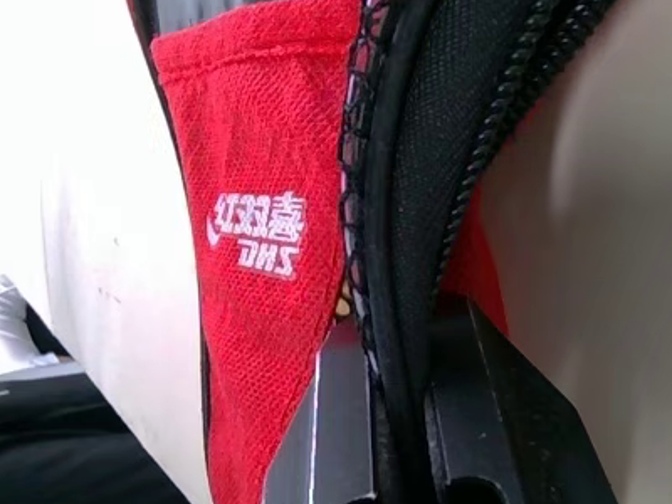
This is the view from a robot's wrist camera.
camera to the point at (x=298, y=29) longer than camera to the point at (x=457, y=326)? Yes
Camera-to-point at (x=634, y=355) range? 3.5 inches
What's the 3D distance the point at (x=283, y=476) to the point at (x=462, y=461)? 0.7 inches
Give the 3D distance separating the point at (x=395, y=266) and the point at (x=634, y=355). 1.7 inches
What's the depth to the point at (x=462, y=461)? 2.4 inches
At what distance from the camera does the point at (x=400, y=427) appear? 2.7 inches
